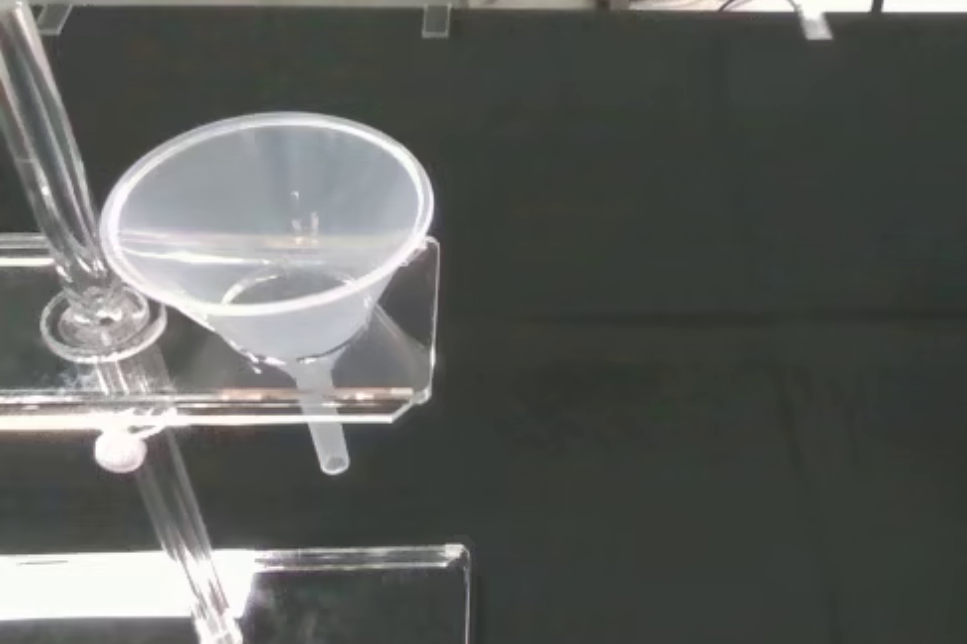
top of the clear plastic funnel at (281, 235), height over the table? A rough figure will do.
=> 9 inches
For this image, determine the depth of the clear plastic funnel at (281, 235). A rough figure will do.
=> 15 inches
